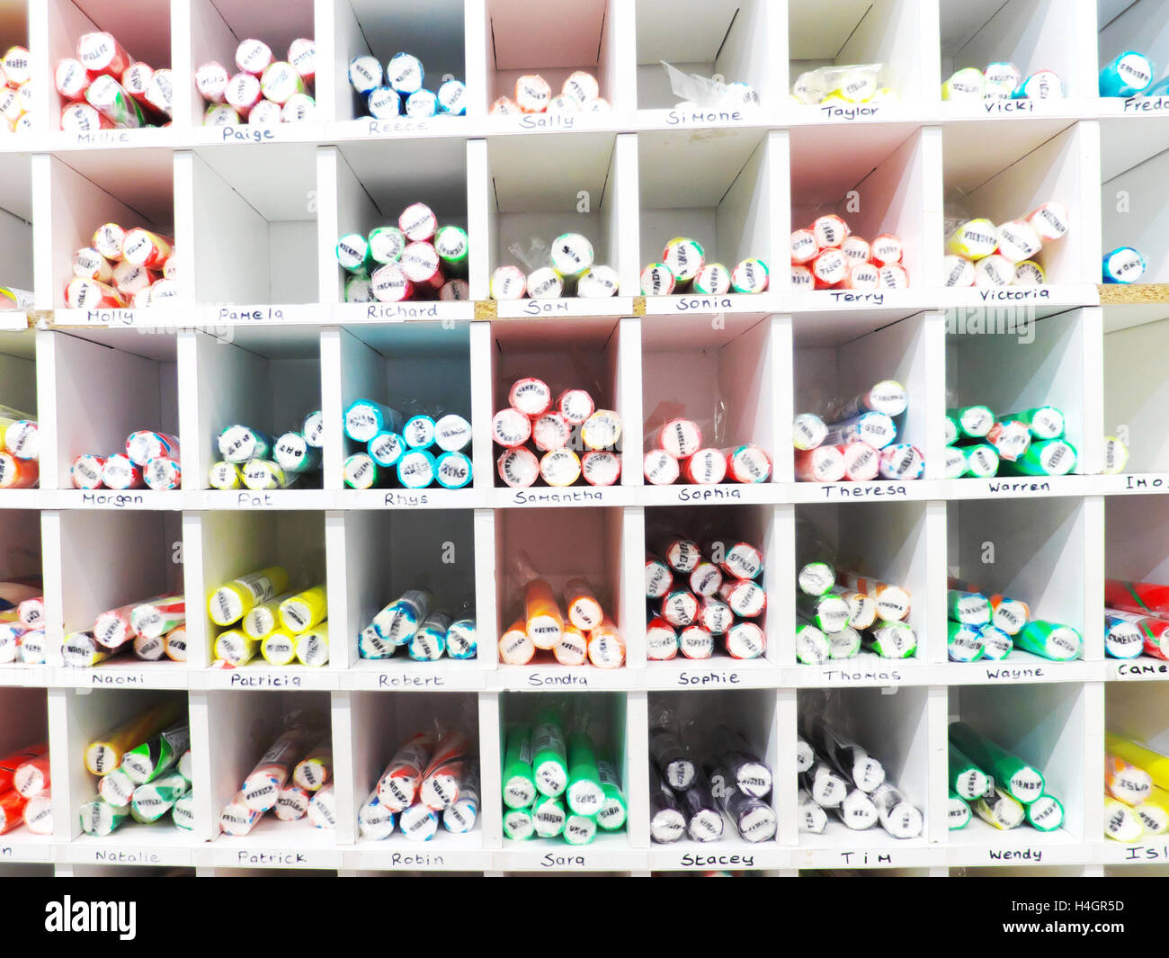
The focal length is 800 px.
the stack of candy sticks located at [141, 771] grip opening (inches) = 3
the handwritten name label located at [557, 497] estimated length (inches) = 2
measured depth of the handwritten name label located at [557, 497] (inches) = 19
